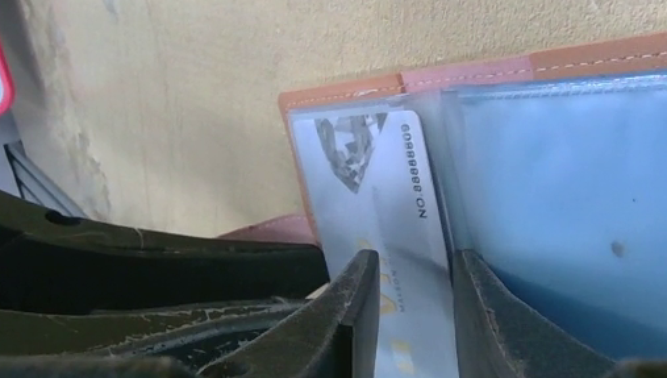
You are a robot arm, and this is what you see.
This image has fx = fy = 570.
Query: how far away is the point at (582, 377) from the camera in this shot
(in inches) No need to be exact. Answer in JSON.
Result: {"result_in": 3}
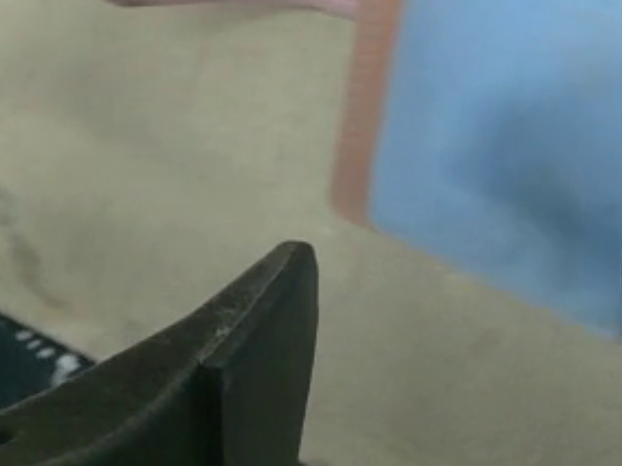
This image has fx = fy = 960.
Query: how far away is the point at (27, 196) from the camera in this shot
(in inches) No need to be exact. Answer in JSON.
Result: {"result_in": 10}
